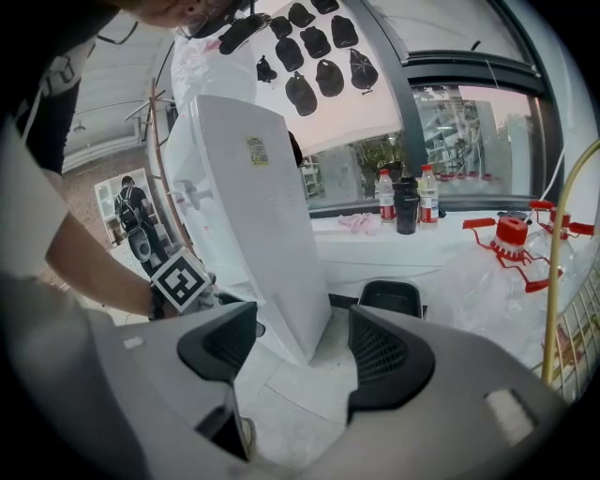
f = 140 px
the dark cup at pixel (405,206)/point (272,254) closer to camera:
Point (272,254).
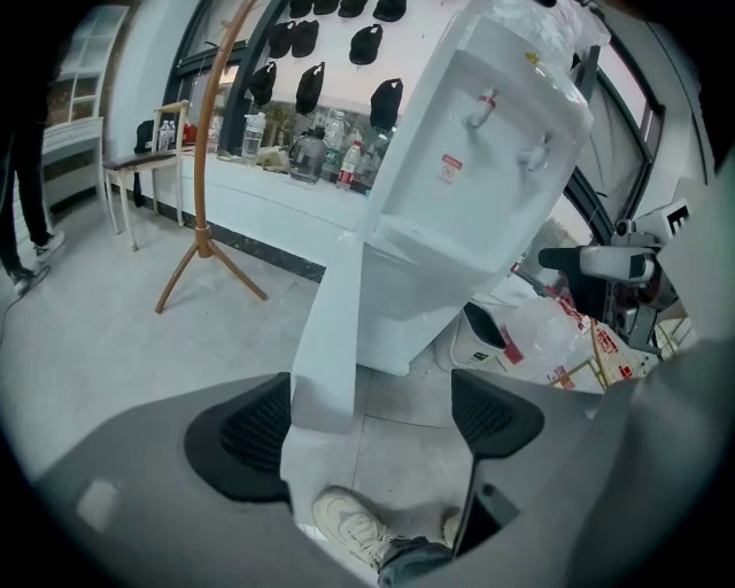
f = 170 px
point (233,347)/point (481,296) closer to camera:
Point (233,347).
